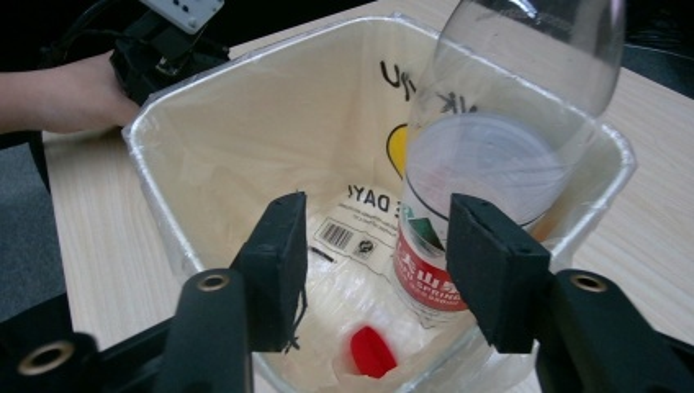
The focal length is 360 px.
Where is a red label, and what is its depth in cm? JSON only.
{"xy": [424, 280], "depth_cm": 18.0}
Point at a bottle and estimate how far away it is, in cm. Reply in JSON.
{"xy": [516, 85], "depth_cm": 10.0}
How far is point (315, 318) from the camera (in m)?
0.236
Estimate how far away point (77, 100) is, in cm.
28.7
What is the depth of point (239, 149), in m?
0.202
